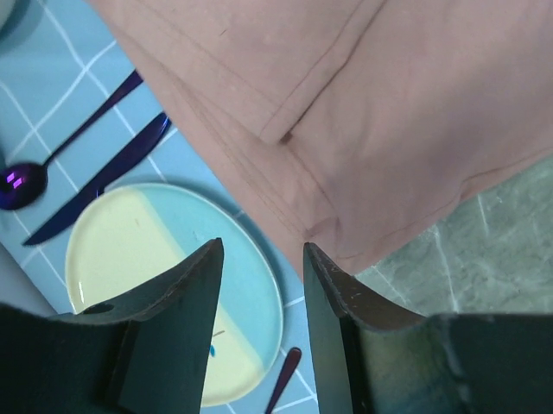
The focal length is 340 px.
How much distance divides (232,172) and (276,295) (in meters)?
0.10

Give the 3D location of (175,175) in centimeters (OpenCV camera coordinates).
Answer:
(-8.0, -2.7, 27.1)

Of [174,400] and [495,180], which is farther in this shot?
[495,180]

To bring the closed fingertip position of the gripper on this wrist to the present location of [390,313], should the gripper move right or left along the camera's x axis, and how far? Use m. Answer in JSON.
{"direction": "right", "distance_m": 0.031}

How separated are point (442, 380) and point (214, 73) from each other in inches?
9.23

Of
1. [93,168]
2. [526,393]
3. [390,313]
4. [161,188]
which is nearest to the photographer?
[526,393]

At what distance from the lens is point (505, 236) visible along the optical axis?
0.22 metres

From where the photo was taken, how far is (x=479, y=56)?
19.8cm

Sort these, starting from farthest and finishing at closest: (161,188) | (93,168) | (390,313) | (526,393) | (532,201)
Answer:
(93,168) > (161,188) > (532,201) > (390,313) > (526,393)

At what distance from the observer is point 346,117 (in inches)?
8.91

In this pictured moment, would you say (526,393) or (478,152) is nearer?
(526,393)

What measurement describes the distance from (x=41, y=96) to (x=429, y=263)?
0.34 metres

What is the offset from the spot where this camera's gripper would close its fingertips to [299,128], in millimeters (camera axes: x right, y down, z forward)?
(22, -73, 82)

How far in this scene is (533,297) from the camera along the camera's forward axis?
221mm

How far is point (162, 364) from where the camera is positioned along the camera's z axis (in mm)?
74

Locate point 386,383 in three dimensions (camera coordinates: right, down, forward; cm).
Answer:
(1.6, 2.5, 4.8)

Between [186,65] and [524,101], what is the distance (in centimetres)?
21.5

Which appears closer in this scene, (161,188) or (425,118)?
(425,118)

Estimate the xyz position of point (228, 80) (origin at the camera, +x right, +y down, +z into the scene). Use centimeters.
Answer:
(-3.2, -8.8, 23.1)

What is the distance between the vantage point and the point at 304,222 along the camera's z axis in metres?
0.24

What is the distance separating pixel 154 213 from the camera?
0.912 feet

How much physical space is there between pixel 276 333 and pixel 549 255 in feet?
0.64

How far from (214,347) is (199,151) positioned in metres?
0.17

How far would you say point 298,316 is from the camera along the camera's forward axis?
270mm

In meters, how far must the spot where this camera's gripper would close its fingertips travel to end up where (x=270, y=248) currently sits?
0.11

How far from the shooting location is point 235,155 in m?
0.25

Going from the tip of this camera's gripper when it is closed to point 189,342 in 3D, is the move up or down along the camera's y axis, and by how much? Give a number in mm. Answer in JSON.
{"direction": "down", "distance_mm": 21}
